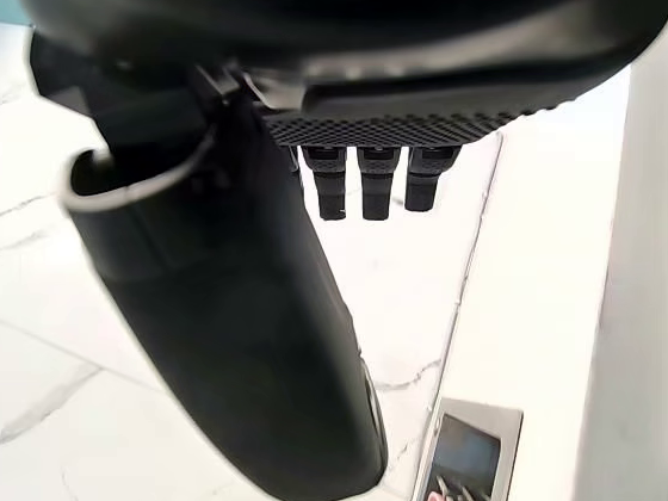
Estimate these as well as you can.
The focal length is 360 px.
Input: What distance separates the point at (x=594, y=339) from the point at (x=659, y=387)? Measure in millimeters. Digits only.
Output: 31
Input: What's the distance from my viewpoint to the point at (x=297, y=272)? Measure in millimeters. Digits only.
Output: 65
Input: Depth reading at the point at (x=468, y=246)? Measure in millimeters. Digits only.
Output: 737
